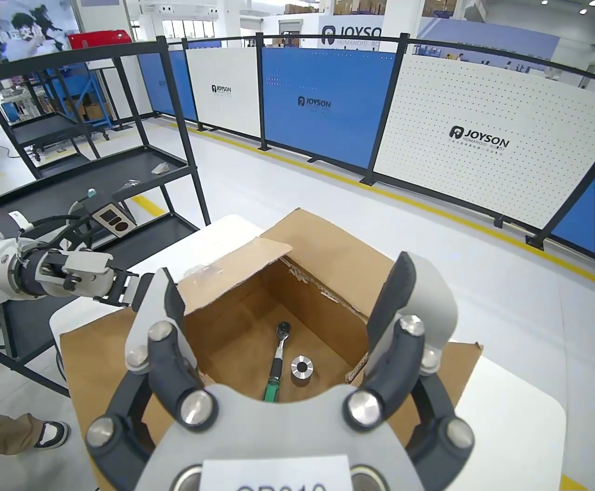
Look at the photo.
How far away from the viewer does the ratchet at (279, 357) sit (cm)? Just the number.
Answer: 43
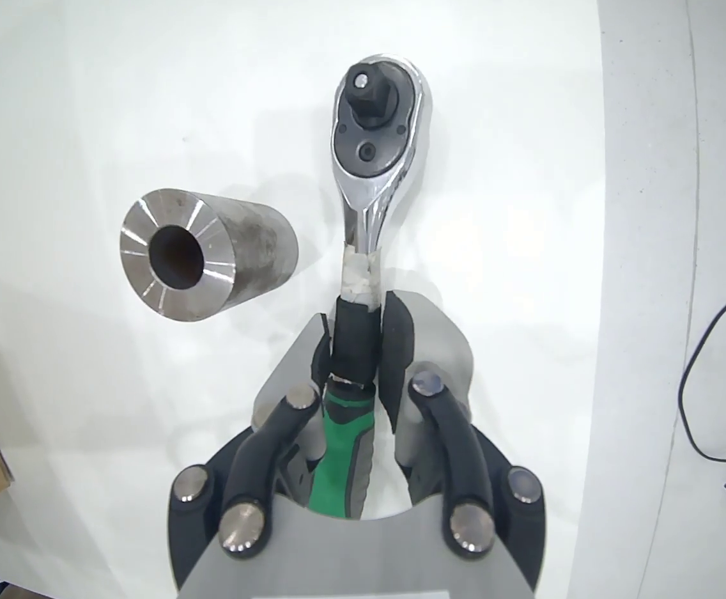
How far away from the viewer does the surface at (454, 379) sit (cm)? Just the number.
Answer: 9
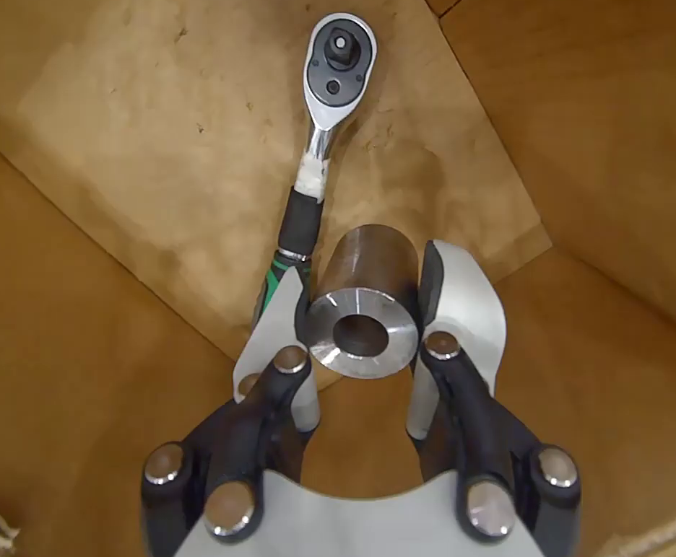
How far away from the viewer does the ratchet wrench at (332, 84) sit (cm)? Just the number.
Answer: 15
